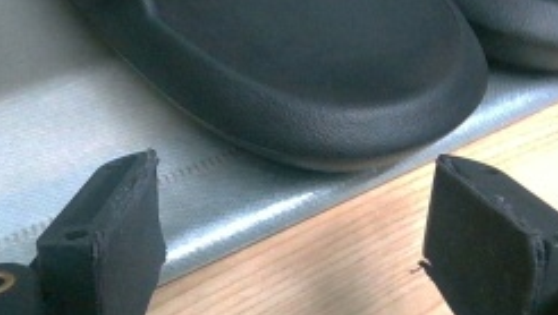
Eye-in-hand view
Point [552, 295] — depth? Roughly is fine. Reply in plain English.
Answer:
Close to 0.07 meters.
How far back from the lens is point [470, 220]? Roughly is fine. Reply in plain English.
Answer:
Close to 0.09 meters.
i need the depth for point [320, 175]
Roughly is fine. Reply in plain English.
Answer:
Approximately 0.14 meters.
